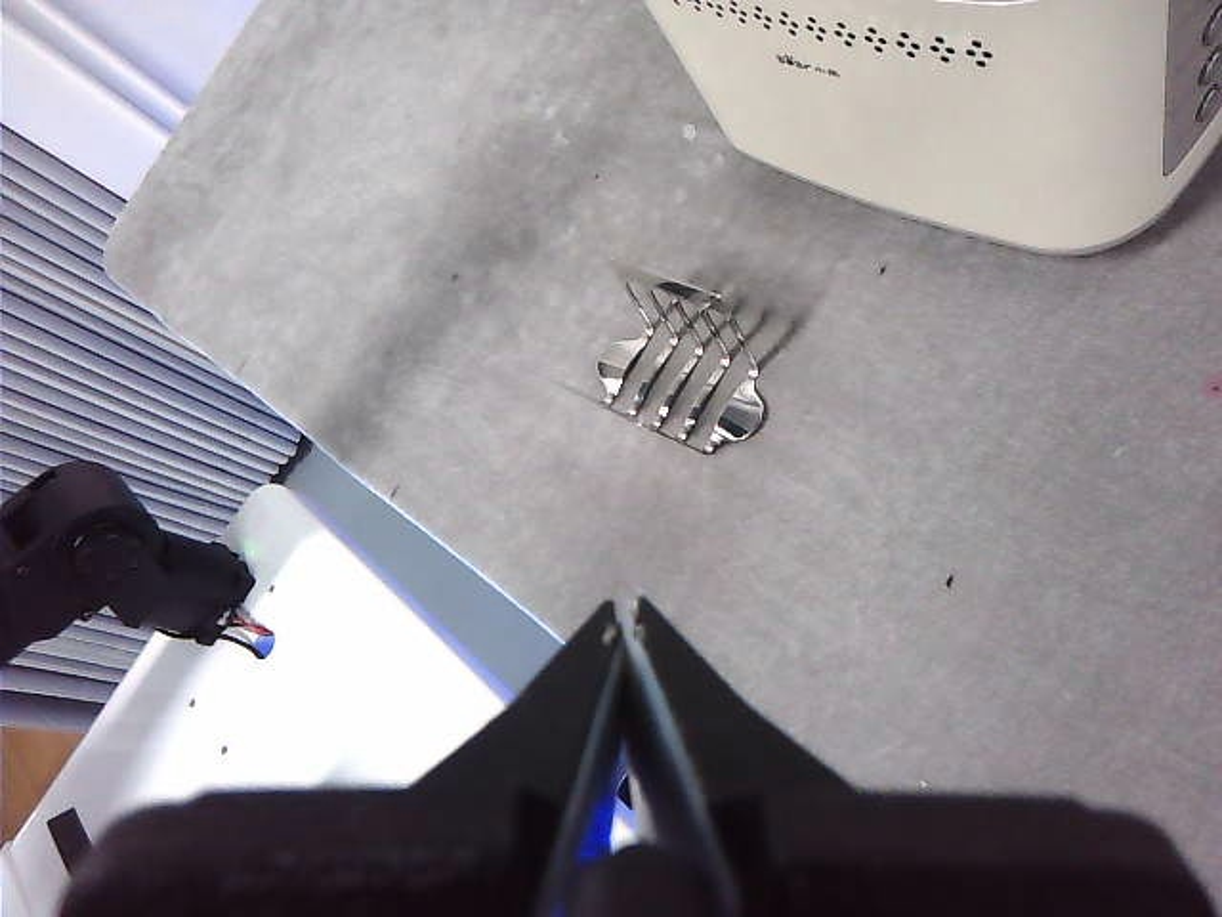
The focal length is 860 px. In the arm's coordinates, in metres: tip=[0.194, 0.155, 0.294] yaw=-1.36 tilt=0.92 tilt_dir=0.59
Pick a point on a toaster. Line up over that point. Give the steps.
Toaster: at (1045, 125)
Spot straight below the gripper: (924, 808)
Gap right in the picture ≈ 0.090 m
Gap up in the picture ≈ 0.219 m
Picture right, in the arm's axes = (cos(yaw), sin(yaw)) = (cos(-1.36), sin(-1.36)) = (0.209, -0.978)
Picture up, in the arm's axes = (-sin(yaw), cos(yaw)) = (0.978, 0.209)
Move = gap right × picture right + gap up × picture up = 0.090 × (0.209, -0.978) + 0.219 × (0.978, 0.209) = (0.233, -0.042) m
Target = tip + move = (0.194, 0.155) + (0.233, -0.042) = (0.427, 0.113) m
Distance to move = √(0.233² + (-0.042)²) = 0.237 m
Already lined up (within 0.02 m)? 0.237 ≥ 0.02, so no
